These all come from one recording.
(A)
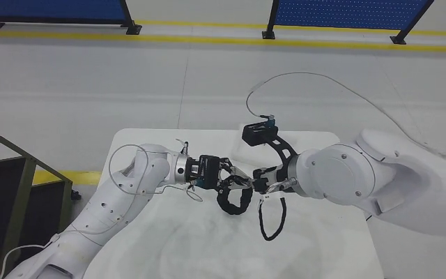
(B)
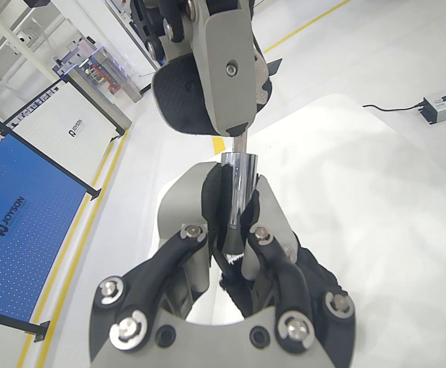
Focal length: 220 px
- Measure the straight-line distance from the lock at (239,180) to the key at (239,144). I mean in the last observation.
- 0.02 m
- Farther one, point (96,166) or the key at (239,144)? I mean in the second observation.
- point (96,166)
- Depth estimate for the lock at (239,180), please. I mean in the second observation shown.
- 0.11 m
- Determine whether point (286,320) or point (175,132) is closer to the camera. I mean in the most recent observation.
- point (286,320)
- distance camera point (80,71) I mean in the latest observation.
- 3.23 m
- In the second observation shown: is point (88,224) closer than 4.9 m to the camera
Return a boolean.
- true
